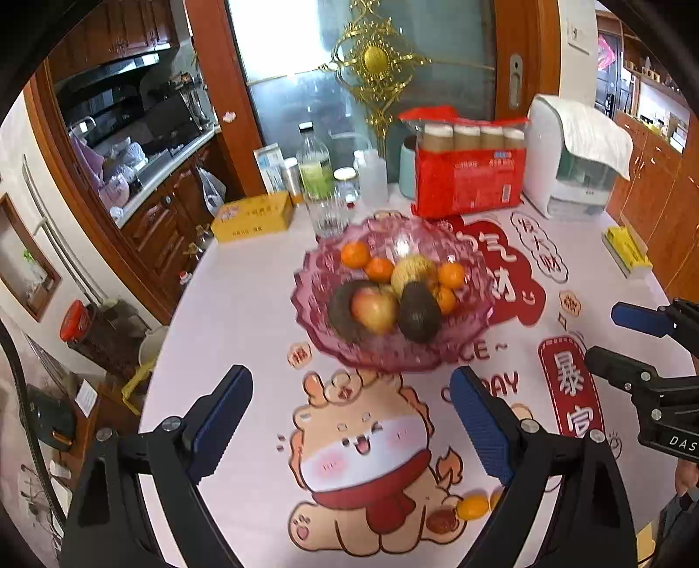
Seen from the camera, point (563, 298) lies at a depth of 366 mm.
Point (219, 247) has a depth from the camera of 573 mm.
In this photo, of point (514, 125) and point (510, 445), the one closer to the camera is point (510, 445).
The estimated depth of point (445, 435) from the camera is 278 mm.
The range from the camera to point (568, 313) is 347 mm.
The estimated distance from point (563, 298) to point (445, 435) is 327 mm.
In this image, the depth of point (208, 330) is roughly 424 mm.
